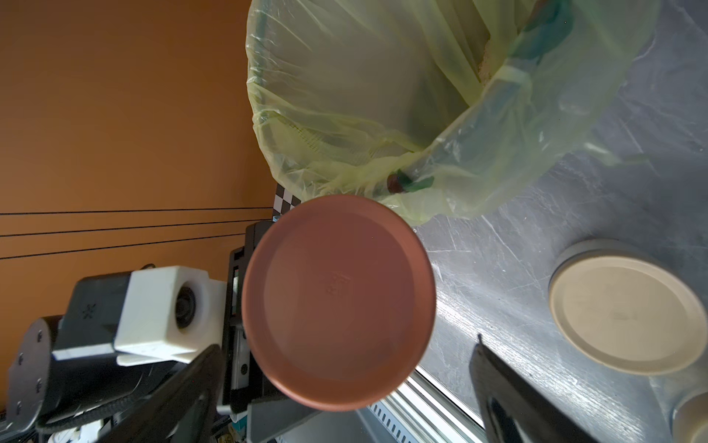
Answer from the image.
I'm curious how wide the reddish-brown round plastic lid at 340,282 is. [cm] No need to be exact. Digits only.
7
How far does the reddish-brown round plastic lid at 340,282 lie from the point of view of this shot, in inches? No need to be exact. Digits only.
4
